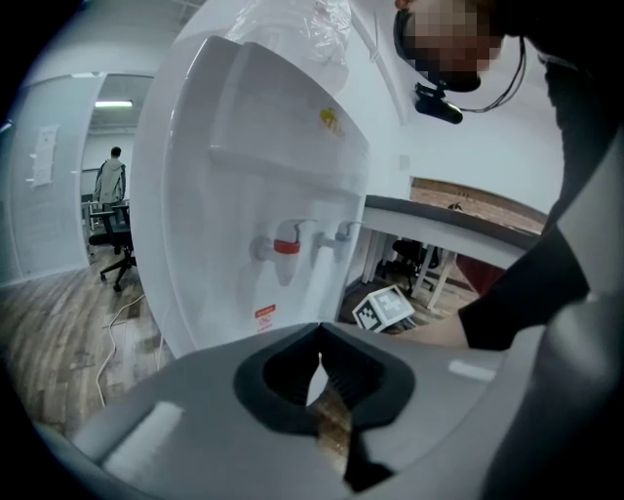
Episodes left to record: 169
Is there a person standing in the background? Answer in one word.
Yes
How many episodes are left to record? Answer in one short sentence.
There are 169 episodes left to record.
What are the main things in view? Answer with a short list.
Water dispenser, gripper, two people, chairs, desk, patterned cube
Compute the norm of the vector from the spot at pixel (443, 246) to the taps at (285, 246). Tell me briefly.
Somewhere around 285 millimetres.
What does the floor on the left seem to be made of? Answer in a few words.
Wood or wood-look planks
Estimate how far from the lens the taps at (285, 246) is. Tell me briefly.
Close to 129 millimetres.
